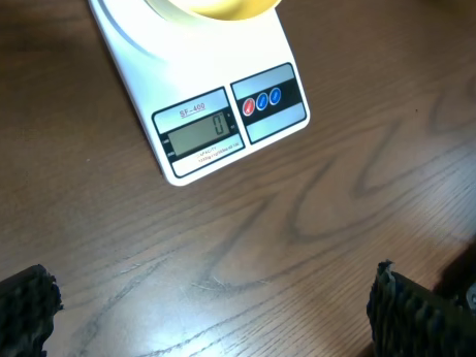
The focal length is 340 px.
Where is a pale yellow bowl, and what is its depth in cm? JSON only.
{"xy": [224, 2], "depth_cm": 25.9}
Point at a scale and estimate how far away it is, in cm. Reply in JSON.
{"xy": [210, 72], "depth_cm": 27.3}
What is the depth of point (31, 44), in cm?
24.5
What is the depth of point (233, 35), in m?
0.282
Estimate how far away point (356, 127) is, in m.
0.360
